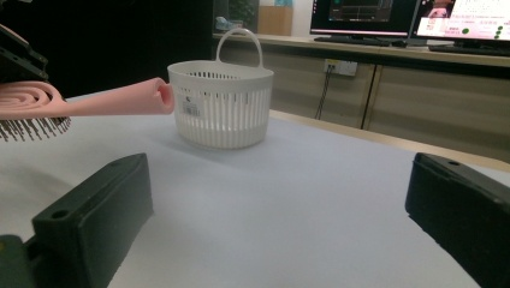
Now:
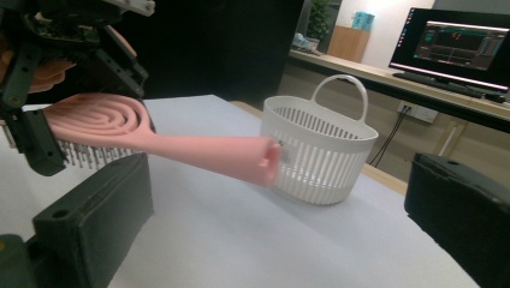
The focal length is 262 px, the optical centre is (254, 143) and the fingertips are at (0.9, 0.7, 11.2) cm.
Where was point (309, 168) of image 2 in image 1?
[219, 115]
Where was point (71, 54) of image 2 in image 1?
out of view
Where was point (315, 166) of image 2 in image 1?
[223, 111]
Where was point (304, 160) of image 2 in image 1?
[212, 109]
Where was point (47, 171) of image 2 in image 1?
out of view
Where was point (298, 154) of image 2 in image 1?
[205, 104]
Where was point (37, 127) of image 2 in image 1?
out of view
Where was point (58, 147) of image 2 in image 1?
out of view
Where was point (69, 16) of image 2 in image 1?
out of view
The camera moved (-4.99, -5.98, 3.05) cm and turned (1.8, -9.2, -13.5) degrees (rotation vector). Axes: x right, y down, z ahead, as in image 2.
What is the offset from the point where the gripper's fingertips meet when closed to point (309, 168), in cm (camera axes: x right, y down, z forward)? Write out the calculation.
In image 1: (219, 115)
Lens distortion: small
With the camera's turn undone = (219, 115) rotated by (-1.8, 9.2, 13.5) degrees = (267, 121)
Parallax in y = 121 − 168 = -47 px
Pixels from centre = 121 − 143 = -22 px
Depth = (focal length × move down − pixels from centre × move ahead) / parallax = (262 × (-5.98) − (-22) × 3.05) / (-47) = (-1566.76 − (-67.1)) / (-47) = -1499.66 / (-47) = 31.9 cm
Right of the camera = (x − centre x) × depth / focal length = (309 − 254) × 31.9 / 262 = 6.7 cm
Down from the camera = (y − centre y) × depth / focal length = (168 − 143) × 31.9 / 262 = 3.0 cm
Offset = (right, down, depth) − fingertips = (6.7, 3.0, 31.9) − (0.9, 0.7, 11.2) = (5.8, 2.3, 20.7) cm
If I closed now, would that point be between the fingertips? no
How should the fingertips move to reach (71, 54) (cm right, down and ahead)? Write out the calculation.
In image 1: out of view, so can't triangulate
Depth ≈ 19.7 cm
Right of the camera ≈ -13.9 cm
Down from the camera ≈ -6.8 cm
Offset = (right, down, depth) − fingertips = (-13.9, -6.8, 19.7) − (0.9, 0.7, 11.2) = (-14.8, -7.5, 8.5) cm
If I closed now, would that point be between the fingertips? no
